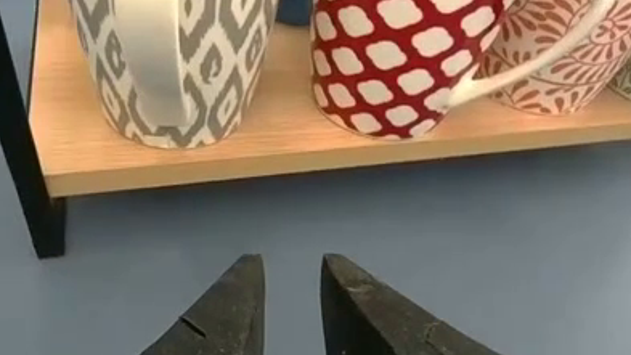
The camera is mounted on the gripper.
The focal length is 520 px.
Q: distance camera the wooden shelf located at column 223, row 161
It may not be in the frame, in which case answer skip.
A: 218 millimeters
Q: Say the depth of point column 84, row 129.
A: 213 millimeters
